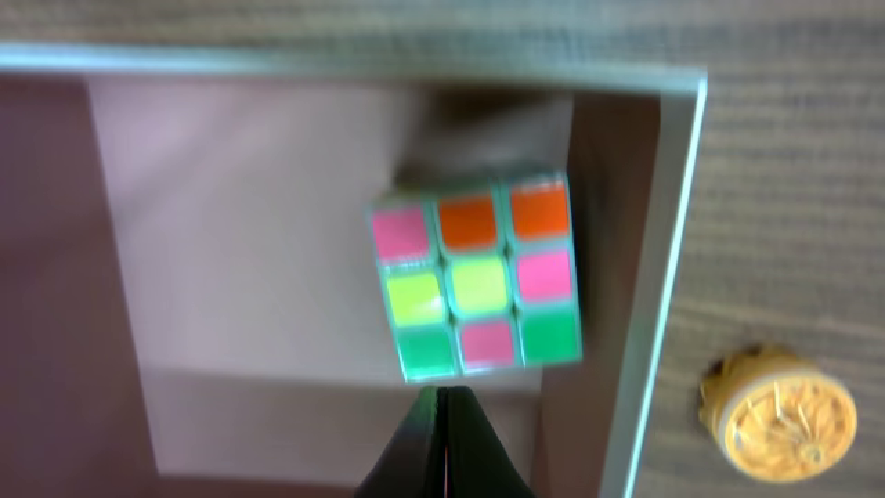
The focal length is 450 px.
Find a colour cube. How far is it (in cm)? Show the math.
Position in the image: (474, 248)
Opposite edges: (382, 290), (574, 265)
Size in pixels = √((574 - 382)² + (290 - 265)²) = 194 px
Real size ≈ 5.6 cm
Distance from the camera = focal length · real size / size in pixels = 450 · 5.6 / 194 = 13.0 cm
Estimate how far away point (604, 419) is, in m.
0.115
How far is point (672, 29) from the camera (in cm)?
16.0
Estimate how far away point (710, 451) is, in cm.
20.9
